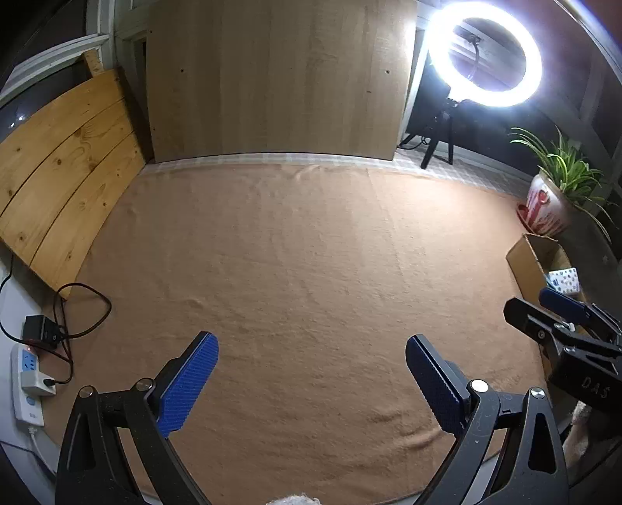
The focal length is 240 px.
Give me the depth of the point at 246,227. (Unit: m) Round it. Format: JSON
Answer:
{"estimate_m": 0.33}
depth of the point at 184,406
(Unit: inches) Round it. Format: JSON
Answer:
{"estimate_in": 3}
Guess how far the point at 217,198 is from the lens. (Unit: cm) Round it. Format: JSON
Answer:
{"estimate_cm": 36}
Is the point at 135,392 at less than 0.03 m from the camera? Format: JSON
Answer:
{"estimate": false}
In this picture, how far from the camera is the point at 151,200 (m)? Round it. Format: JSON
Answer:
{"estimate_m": 0.36}
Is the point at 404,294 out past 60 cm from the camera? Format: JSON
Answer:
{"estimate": false}
